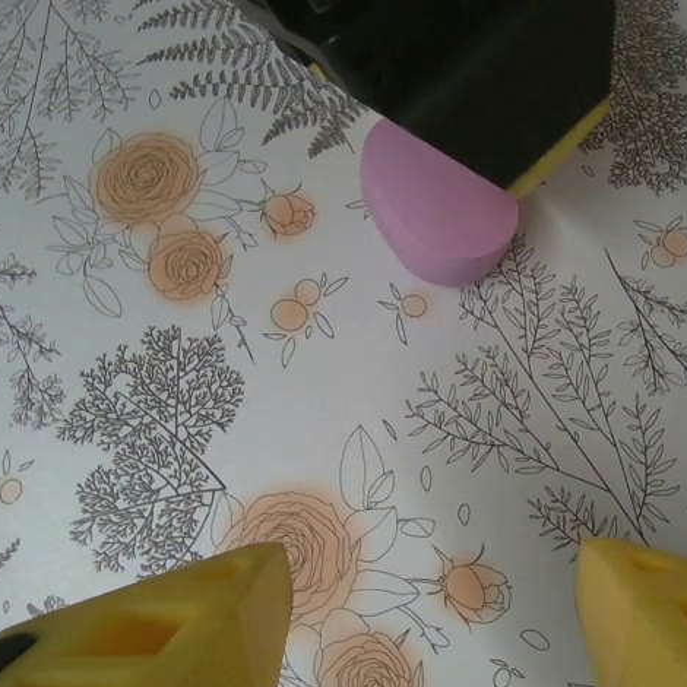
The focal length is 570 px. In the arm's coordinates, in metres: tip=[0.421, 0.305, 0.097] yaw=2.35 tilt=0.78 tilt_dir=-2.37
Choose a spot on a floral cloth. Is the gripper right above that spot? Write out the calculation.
Floral cloth: pixel (203, 364)
Spot straight below the gripper: (430, 562)
Offset right in the image ≈ -0.075 m
Offset up in the image ≈ 0.062 m
Image right, in the arm's axes = (cos(yaw), sin(yaw)) = (cos(2.35), sin(2.35)) = (-0.703, 0.711)
Image up, in the arm's axes = (-sin(yaw), cos(yaw)) = (-0.711, -0.703)
Move = offset right × image right + offset up × image up = -0.075 × (-0.703, 0.711) + 0.062 × (-0.711, -0.703) = (0.009, -0.097) m
Goal = tip + move = (0.421, 0.305) + (0.009, -0.097) = (0.430, 0.208) m
Length of the move = √(0.009² + (-0.097)²) = 0.097 m
Lined up (within 0.02 m)? 0.097 ≥ 0.02, so no
